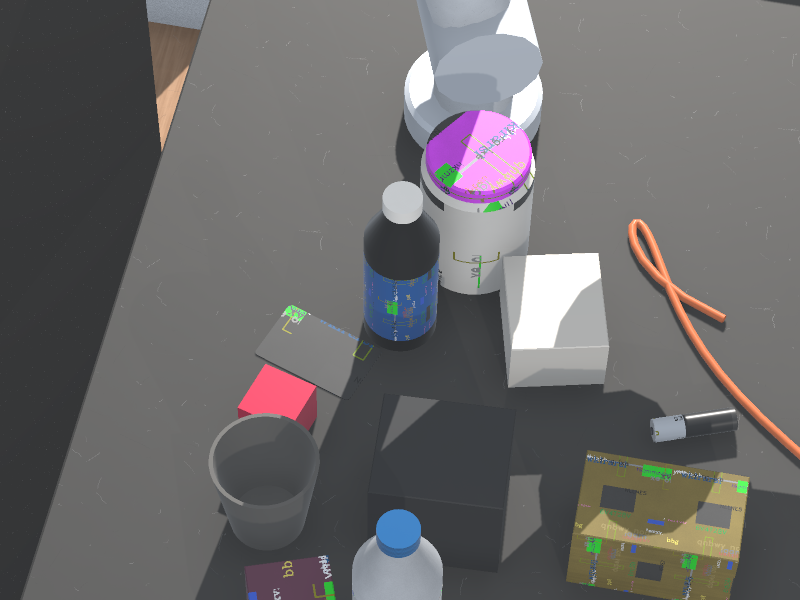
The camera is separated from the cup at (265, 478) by 1.97 metres.
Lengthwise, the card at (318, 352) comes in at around 0.08 metres.
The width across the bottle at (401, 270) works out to 0.06 metres.
